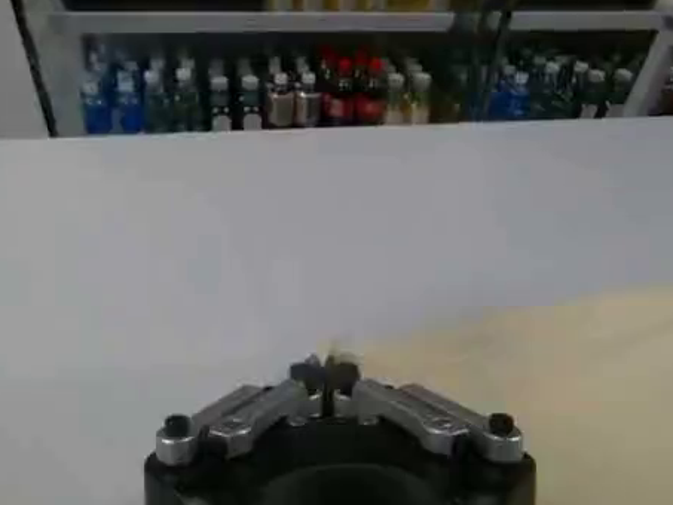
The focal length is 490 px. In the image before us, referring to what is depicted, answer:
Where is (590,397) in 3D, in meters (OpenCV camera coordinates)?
(0.118, 0.067, 0.238)

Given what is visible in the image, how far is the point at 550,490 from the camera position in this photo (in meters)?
0.199

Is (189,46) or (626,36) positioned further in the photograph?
(626,36)

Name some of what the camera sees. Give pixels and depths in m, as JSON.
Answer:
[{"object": "shirt", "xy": [649, 382], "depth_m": 0.250}]

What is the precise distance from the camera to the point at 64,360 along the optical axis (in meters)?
0.223

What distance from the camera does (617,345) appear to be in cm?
26.8

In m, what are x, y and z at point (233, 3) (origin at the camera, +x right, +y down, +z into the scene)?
(-0.225, -0.543, 1.050)

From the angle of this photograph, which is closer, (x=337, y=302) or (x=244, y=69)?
(x=337, y=302)

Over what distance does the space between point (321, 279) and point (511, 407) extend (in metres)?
0.118

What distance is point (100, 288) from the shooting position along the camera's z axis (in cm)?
26.4

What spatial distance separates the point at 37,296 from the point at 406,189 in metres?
0.258

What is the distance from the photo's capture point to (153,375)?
0.728 feet

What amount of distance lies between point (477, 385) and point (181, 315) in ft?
0.497

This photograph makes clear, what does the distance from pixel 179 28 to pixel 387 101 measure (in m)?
0.527

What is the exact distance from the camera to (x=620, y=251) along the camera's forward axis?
1.102 ft

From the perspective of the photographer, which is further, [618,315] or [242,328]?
[618,315]

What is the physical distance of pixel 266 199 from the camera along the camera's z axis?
13.77 inches

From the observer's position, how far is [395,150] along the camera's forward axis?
42.6 centimetres
